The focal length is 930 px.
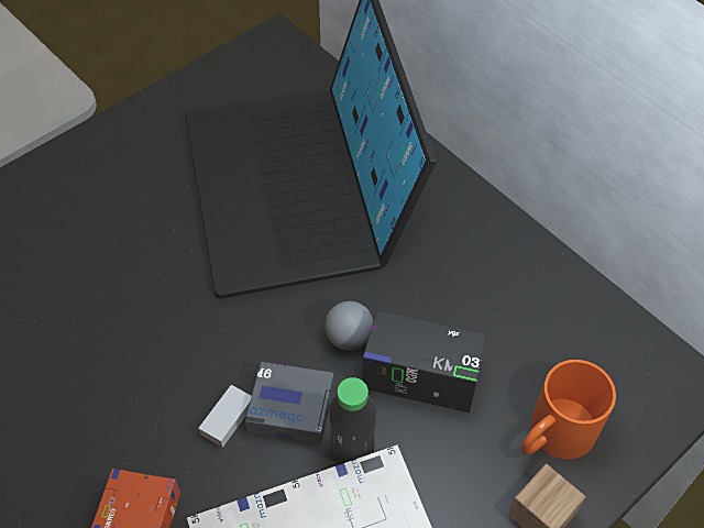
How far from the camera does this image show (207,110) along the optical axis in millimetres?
1294

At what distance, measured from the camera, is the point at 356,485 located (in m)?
0.963

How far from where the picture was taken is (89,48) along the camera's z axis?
7.813 feet

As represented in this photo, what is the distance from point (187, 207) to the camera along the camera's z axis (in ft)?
3.978

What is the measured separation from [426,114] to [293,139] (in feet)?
0.870

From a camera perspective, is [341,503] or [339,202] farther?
[339,202]

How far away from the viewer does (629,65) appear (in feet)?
3.415

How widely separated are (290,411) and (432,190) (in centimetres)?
37.7

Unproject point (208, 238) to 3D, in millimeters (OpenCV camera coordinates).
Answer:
(-179, -32, 1169)

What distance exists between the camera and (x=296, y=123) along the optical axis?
1279 millimetres

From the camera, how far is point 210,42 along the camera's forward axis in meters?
2.397

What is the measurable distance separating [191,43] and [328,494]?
5.543 ft

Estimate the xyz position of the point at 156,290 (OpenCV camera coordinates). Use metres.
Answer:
(-0.237, 0.033, 1.139)

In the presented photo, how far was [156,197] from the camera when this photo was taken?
4.008 ft

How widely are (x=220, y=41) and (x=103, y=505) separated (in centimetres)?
166.9

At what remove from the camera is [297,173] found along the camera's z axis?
122.9cm

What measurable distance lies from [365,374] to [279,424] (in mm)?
108

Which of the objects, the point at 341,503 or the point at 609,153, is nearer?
the point at 341,503

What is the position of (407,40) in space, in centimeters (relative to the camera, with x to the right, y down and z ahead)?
(8.1, -32.8, 135.9)

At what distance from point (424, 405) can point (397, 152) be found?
0.966ft
